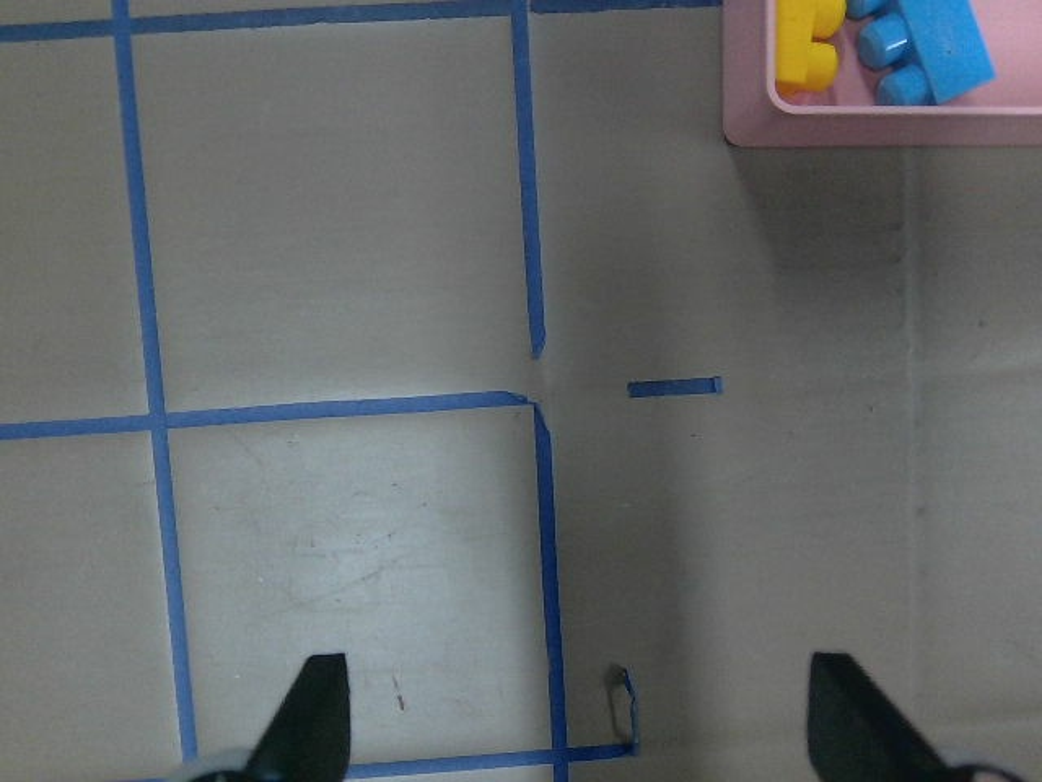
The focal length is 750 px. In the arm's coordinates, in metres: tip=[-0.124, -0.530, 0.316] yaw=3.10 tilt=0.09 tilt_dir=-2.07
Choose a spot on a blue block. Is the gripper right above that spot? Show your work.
Blue block: at (932, 39)
Spot straight below the gripper: (529, 468)
Gap right in the picture ≈ 0.234 m
Gap up in the picture ≈ 0.249 m
Picture right, in the arm's axes = (cos(yaw), sin(yaw)) = (cos(3.10), sin(3.10)) = (-0.999, 0.042)
Picture up, in the arm's axes = (-sin(yaw), cos(yaw)) = (-0.042, -0.999)
Move = gap right × picture right + gap up × picture up = 0.234 × (-0.999, 0.042) + 0.249 × (-0.042, -0.999) = (-0.244, -0.239) m
Target = tip + move = (-0.124, -0.530) + (-0.244, -0.239) = (-0.368, -0.769) m
Length of the move = √((-0.244)² + (-0.239)²) = 0.342 m
Lined up (within 0.02 m)? 0.342 ≥ 0.02, so no
